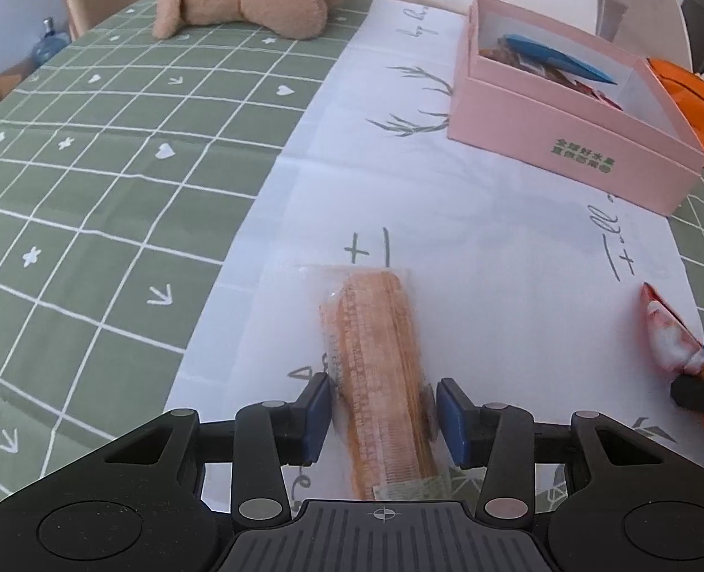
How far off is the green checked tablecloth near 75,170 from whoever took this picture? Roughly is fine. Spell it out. Twenty-three centimetres.
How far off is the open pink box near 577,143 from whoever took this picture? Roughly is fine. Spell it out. Twenty-five centimetres.
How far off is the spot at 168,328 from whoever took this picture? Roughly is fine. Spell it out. Eighteen centimetres.
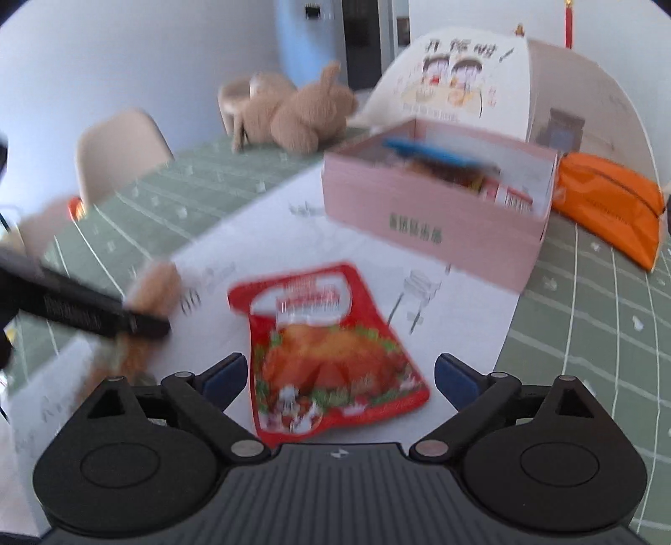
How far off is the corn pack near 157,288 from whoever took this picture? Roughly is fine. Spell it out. Twenty-two centimetres.
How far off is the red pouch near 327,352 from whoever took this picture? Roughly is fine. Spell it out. Seventeen centimetres.
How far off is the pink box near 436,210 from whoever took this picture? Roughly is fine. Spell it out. Twenty-two centimetres.
